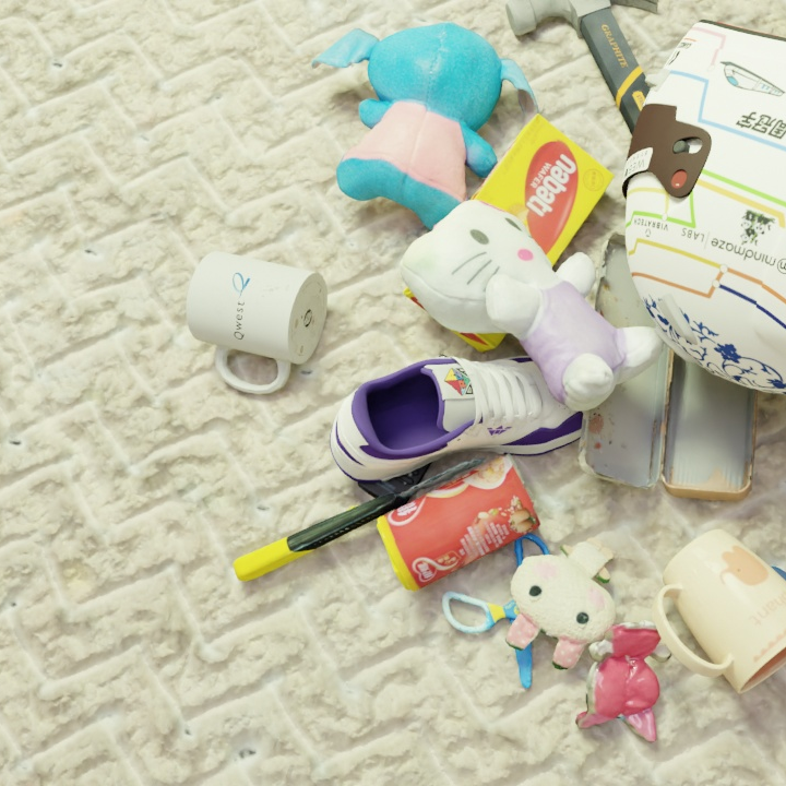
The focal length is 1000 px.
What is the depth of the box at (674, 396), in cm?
84.3
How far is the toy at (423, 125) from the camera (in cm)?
93.1
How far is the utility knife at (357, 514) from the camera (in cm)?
83.4
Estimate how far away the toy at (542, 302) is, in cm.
79.3
